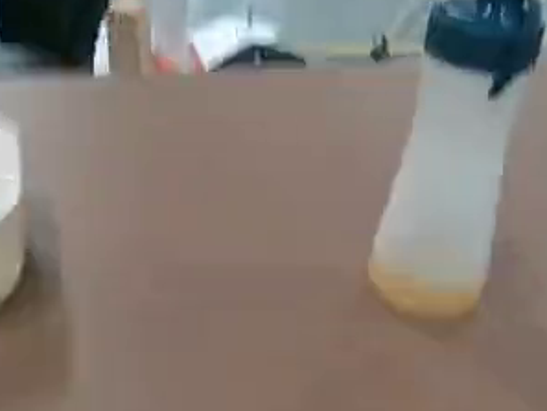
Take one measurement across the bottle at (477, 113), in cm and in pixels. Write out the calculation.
Physical size: about 4.5 cm
Edges: (419, 100), (512, 122)
Size in the image = sqrt((512 - 419)^2 + (122 - 100)^2) = 96 px
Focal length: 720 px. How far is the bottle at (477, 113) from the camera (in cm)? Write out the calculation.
Depth = focal length * physical size / size in the image = 720 * 4.5 / 96 = 33.8 cm
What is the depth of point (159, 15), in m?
2.16
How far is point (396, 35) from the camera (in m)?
2.65
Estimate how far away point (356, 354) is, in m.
0.37
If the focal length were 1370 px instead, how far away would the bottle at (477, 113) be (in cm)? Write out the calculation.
Depth = focal length * physical size / size in the image = 1370 * 4.5 / 96 = 64.2 cm
